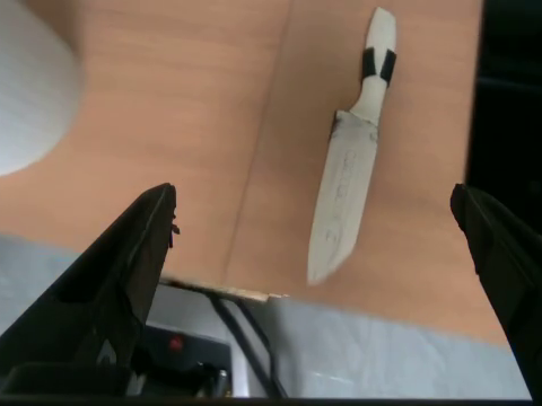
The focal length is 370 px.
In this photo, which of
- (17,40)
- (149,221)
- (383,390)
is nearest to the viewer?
(149,221)

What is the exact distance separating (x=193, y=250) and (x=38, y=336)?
10.48 inches

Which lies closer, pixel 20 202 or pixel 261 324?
pixel 20 202

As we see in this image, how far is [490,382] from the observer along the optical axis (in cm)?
97.9

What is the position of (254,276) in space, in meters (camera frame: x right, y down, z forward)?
(-0.014, 0.064, 0.323)

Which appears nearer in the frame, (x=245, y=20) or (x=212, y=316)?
(x=245, y=20)

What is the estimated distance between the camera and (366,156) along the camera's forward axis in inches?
12.91

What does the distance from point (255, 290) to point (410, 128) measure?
207 millimetres

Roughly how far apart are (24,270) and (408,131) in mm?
1279

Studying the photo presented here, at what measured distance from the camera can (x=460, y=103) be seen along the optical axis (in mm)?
341

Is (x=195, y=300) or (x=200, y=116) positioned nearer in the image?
(x=200, y=116)

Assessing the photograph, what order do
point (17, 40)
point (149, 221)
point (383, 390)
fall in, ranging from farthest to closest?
1. point (383, 390)
2. point (17, 40)
3. point (149, 221)

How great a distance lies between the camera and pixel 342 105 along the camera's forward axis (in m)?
0.350

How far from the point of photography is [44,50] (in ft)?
1.109

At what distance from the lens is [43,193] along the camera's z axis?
1.164ft

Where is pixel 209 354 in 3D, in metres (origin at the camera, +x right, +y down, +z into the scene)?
(-0.179, 0.443, 1.086)

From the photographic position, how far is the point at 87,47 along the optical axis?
0.386 m

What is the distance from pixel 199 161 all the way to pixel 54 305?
28.2cm

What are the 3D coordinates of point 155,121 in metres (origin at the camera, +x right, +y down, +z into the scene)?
(-0.112, -0.080, 0.362)

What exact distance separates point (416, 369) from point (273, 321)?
420mm

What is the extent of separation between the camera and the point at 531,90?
0.338 meters

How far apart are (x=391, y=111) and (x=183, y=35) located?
0.224 meters

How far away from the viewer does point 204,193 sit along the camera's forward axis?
342 millimetres
